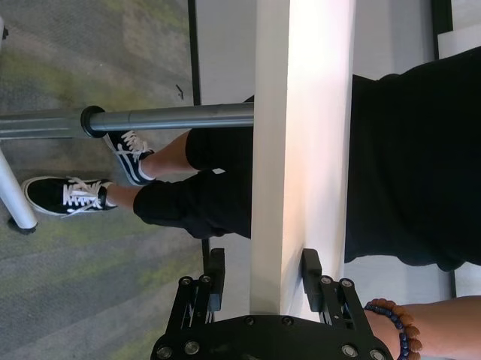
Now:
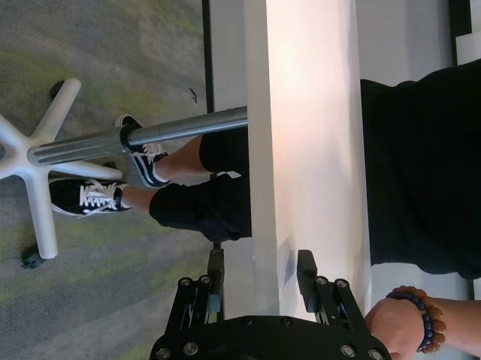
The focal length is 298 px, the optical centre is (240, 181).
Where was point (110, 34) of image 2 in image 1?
[92, 30]
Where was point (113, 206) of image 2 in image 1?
[97, 205]
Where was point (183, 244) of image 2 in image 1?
[171, 242]
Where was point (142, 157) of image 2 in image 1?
[127, 155]
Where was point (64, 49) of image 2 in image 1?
[44, 45]
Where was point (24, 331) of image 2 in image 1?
[6, 334]
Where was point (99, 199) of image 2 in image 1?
[83, 198]
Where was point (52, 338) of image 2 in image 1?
[36, 340]
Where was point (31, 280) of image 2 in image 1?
[14, 281]
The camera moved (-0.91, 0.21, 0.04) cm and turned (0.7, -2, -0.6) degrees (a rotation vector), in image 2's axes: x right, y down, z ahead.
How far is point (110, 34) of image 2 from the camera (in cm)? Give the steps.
In image 1: (92, 30)
Lens distortion: small
Without the rotation = (92, 30) rotated by (-0.7, 2, 0.6) degrees = (107, 36)
Disparity in x = 107 − 110 = -3 px, too small to triangulate
Depth by eye ≈ 99.6 cm
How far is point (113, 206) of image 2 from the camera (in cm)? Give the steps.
In image 1: (97, 205)
Lens distortion: small
Without the rotation = (97, 205) rotated by (-0.7, 2, 0.6) degrees = (109, 207)
Disparity in x = 109 − 113 = -4 px, too small to triangulate
Depth by eye ≈ 86.1 cm
